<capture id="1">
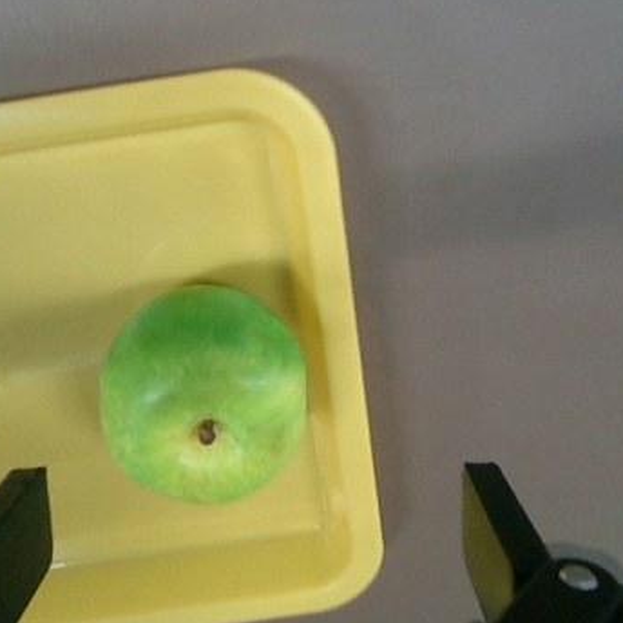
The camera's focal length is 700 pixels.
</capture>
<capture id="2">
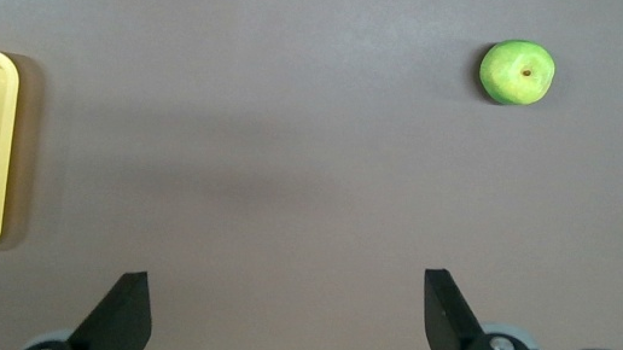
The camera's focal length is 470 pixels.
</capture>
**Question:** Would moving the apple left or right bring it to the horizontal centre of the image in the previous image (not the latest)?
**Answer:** Right

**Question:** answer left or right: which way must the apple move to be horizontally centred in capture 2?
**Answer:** Left

